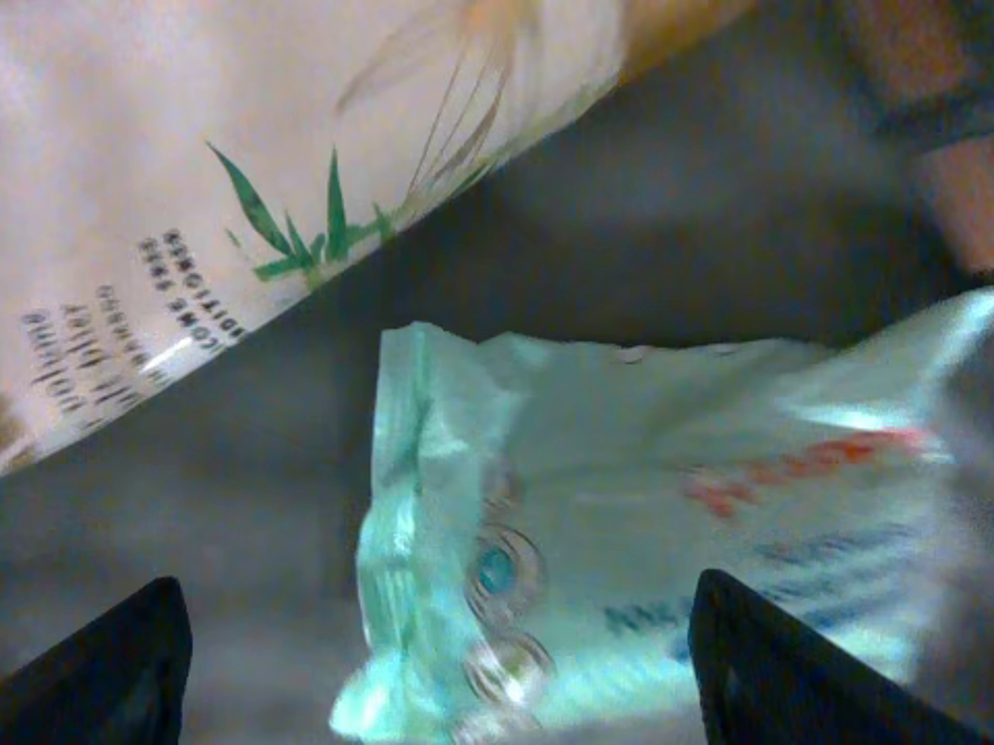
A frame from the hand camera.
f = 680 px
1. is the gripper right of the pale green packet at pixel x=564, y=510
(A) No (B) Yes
(A)
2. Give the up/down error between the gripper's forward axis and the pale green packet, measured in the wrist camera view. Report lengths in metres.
Up 0.006 m.
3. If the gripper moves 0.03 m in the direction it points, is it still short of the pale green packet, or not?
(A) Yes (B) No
(B)
